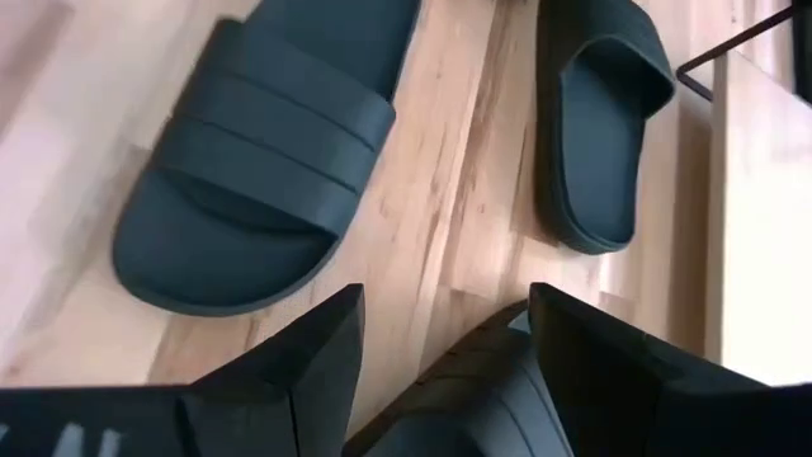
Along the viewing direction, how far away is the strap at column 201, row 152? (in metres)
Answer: About 0.163 metres.
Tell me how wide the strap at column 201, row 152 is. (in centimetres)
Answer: About 2.1 centimetres.
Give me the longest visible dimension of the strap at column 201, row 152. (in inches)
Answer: About 3.3 inches.
